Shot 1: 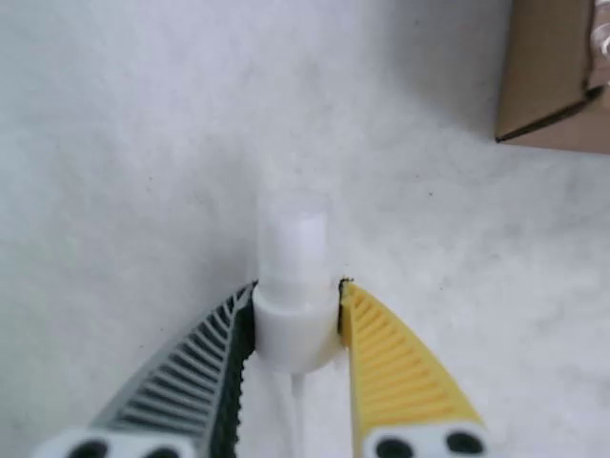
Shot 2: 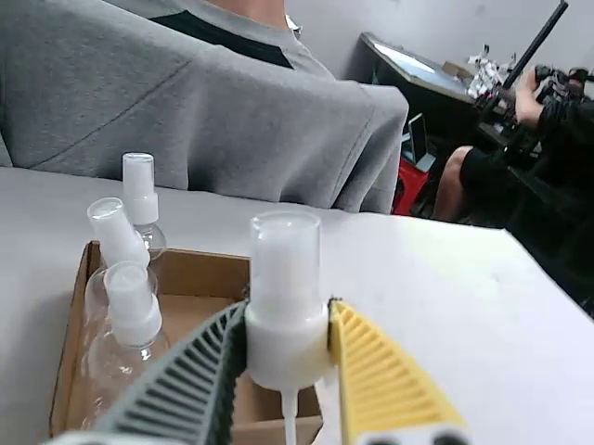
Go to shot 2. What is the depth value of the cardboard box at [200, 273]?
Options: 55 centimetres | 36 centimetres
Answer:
36 centimetres
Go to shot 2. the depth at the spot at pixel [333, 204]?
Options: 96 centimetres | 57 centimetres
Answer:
57 centimetres
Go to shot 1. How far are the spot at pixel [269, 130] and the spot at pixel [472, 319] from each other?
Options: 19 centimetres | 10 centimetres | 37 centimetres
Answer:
10 centimetres
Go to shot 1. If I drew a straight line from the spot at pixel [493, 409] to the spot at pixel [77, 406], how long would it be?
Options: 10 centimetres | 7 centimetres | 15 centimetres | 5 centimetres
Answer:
15 centimetres
